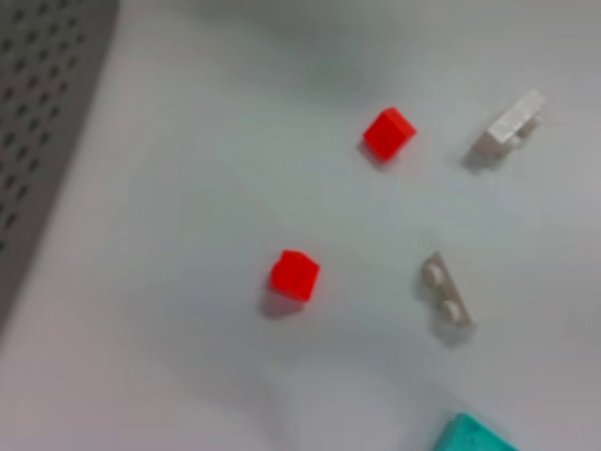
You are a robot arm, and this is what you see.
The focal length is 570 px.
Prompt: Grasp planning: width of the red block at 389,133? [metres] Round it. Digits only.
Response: 0.02

